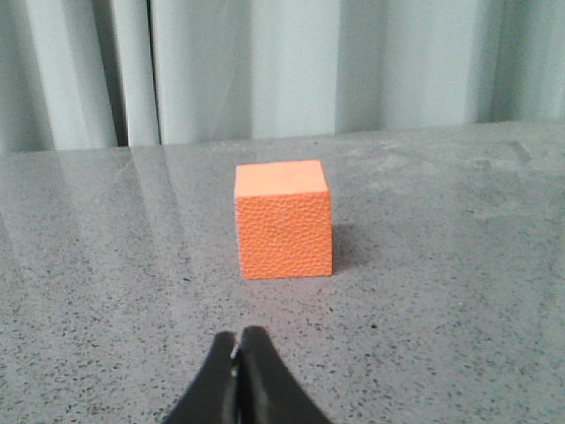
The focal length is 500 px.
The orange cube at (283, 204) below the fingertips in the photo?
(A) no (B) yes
A
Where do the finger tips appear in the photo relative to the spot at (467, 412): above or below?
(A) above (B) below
A
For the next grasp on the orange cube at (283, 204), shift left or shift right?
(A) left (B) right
B
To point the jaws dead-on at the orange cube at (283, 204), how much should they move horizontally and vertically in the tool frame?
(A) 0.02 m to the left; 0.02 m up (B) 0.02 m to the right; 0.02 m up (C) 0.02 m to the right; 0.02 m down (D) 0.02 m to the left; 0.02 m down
C
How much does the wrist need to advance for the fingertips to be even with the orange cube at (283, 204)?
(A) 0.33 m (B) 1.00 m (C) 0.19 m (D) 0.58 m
C
